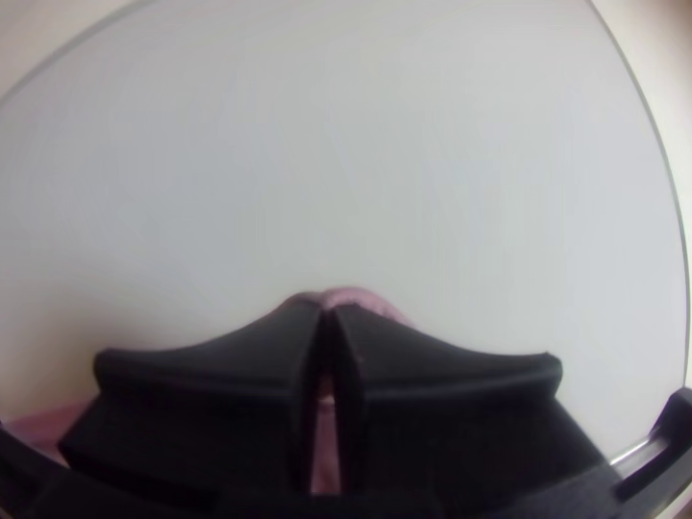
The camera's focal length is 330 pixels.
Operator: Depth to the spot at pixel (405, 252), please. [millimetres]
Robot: 423
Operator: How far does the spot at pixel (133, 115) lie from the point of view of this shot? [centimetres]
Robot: 43.2
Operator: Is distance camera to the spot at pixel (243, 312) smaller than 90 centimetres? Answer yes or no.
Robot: yes
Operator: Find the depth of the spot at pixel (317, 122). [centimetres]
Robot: 42.7
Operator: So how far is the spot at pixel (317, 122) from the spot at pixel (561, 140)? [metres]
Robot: 0.390
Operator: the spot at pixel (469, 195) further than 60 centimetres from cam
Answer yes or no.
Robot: no
